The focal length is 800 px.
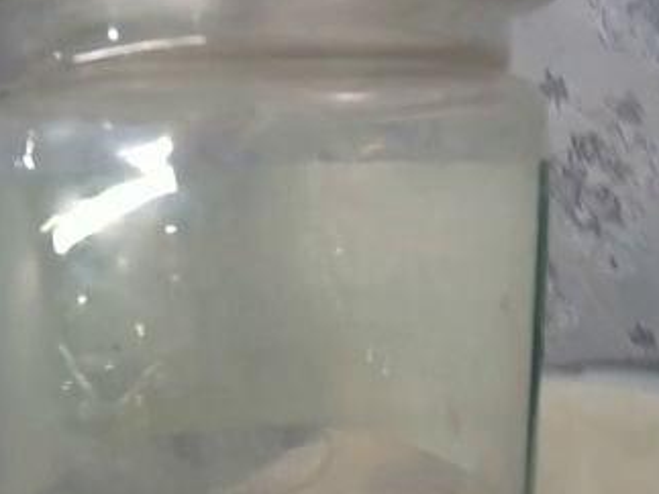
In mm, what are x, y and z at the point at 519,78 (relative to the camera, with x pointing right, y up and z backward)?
(81, 72, -358)

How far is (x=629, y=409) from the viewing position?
12.44 inches

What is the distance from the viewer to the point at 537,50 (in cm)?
35.2

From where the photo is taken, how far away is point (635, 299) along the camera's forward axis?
1.265 feet

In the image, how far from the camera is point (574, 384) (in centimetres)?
33.5

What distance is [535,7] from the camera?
330mm

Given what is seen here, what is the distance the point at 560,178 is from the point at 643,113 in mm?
45

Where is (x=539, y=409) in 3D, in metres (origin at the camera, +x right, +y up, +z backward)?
(0.090, -0.070, -0.347)

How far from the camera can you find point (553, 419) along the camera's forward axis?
13.53 inches

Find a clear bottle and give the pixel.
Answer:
(256, 401)

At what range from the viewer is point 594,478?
1.135 ft

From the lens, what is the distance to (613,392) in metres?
0.32
